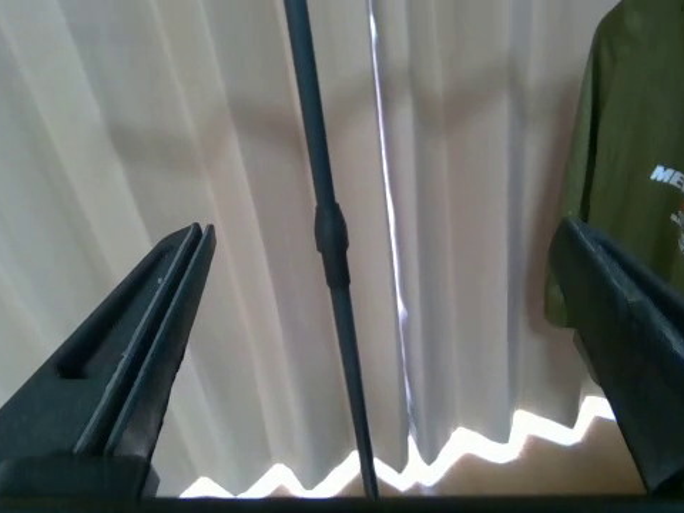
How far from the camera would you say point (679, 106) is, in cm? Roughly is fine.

47

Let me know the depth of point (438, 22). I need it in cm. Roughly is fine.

58

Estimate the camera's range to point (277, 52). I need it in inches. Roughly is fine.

23

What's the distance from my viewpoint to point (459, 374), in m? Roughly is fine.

0.90

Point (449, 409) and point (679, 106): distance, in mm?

674

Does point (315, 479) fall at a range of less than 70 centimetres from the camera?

no

